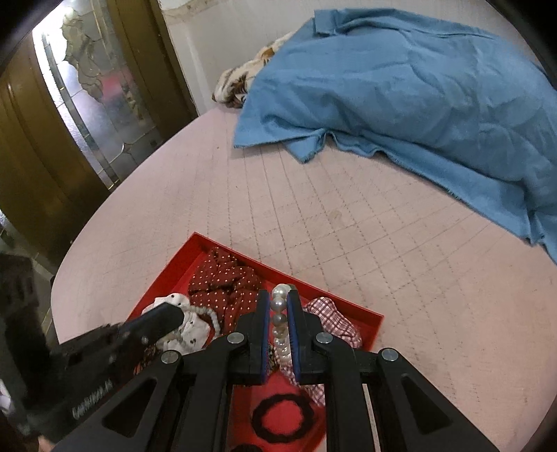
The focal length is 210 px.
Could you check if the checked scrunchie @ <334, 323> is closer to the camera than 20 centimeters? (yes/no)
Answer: Yes
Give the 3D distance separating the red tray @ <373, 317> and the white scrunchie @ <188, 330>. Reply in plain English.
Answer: roughly 17.6 centimeters
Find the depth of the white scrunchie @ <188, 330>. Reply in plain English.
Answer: About 18.4 centimeters from the camera.
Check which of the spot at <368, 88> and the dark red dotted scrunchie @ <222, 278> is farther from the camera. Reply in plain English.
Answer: Farther: the spot at <368, 88>
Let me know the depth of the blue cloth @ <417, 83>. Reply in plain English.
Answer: Maybe 23.6 centimeters.
